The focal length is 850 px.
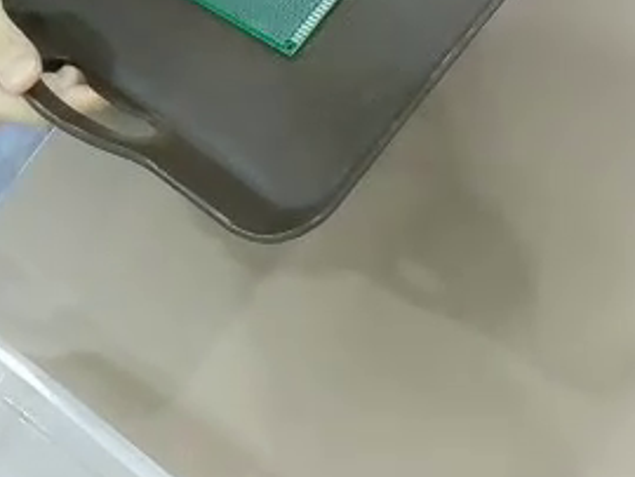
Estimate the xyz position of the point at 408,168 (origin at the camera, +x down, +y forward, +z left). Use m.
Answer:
(-0.042, 0.498, -0.053)

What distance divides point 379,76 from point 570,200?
0.539 ft

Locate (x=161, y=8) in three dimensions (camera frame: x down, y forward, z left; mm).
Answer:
(-113, 405, 79)

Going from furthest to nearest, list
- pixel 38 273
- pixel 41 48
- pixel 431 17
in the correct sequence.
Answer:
pixel 38 273
pixel 41 48
pixel 431 17

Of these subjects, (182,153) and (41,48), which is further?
(41,48)

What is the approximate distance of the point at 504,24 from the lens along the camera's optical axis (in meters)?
0.514

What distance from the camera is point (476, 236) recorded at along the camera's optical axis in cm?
47.3

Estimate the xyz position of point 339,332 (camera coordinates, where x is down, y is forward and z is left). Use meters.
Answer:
(0.053, 0.476, -0.012)

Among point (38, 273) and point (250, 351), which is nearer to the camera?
point (250, 351)

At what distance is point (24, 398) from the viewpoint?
1.693 ft

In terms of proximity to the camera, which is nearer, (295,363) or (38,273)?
(295,363)

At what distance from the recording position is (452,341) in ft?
1.499

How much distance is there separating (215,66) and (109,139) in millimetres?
61

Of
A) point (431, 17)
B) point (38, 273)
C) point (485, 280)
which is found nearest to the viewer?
point (431, 17)

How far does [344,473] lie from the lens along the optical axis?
1.474ft

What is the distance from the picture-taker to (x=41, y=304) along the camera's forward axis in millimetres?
535

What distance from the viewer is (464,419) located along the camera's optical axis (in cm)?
44.2

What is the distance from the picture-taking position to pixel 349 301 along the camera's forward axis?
1.575 feet

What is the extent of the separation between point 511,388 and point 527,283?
60 mm

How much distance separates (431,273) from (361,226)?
0.051m

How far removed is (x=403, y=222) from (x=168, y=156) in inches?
6.66

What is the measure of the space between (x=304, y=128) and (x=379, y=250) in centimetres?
14.0

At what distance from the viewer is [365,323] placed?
473mm
